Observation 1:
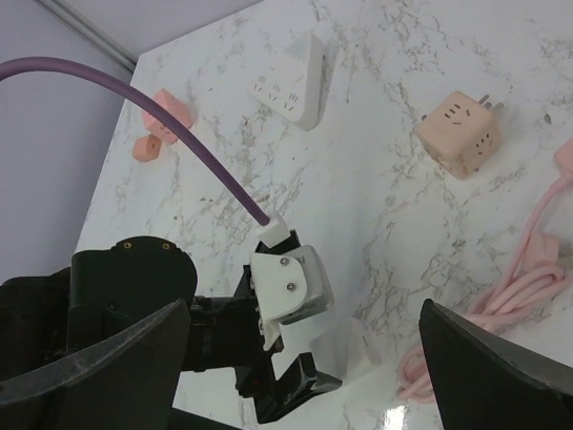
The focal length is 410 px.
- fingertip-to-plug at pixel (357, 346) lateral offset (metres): right by 0.054
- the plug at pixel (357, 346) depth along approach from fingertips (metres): 0.123
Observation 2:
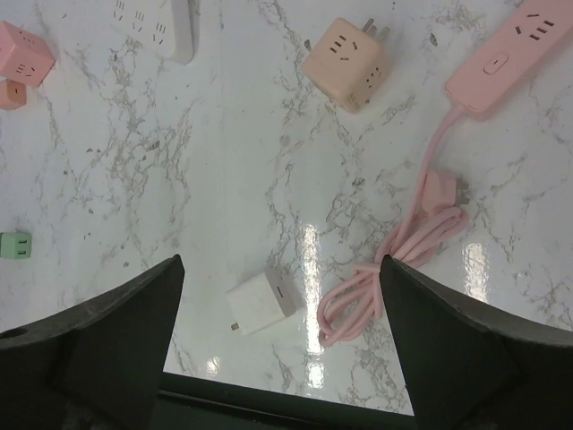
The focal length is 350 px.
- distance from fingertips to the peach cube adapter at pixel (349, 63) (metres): 0.227
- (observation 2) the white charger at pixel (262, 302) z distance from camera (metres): 0.364
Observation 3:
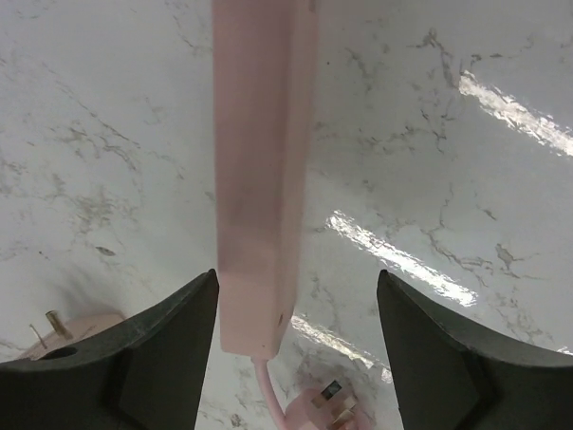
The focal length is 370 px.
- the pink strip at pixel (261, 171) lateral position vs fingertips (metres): left by 0.013
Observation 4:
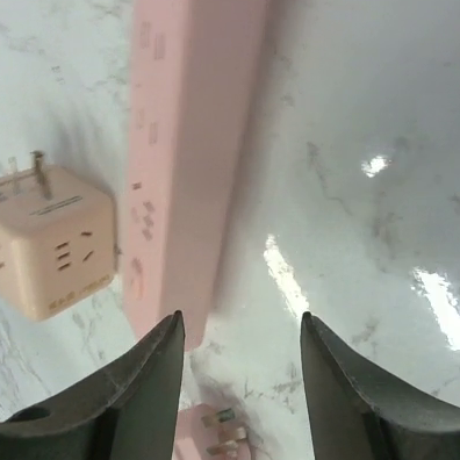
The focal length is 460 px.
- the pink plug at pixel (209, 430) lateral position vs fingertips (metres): left by 0.019
